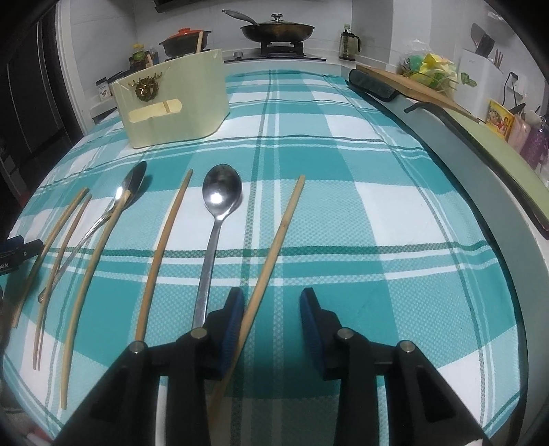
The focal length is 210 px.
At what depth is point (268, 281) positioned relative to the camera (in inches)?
5.17

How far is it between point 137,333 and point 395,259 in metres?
0.19

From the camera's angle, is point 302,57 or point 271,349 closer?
point 271,349

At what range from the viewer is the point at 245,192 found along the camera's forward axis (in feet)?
0.60

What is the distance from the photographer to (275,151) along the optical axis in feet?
0.73

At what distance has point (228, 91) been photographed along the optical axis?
0.42 meters

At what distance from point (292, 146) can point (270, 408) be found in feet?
0.81

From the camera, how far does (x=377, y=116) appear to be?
31.1cm

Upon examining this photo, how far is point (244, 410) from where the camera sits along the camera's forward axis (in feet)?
0.27

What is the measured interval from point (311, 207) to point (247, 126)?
0.18m

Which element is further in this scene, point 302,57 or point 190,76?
point 302,57

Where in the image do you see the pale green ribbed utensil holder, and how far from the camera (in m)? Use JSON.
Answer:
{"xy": [172, 105], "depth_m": 0.215}

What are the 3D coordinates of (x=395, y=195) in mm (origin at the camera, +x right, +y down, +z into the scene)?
(120, -40, 176)

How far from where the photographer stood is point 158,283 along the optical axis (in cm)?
13.1

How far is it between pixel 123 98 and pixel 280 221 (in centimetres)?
28.5

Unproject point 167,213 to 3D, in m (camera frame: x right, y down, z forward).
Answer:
(-0.093, -0.021, 0.172)

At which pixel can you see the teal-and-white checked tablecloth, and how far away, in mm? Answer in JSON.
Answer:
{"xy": [343, 206], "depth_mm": 168}

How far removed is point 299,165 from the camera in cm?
20.5

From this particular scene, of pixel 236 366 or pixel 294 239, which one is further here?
pixel 294 239
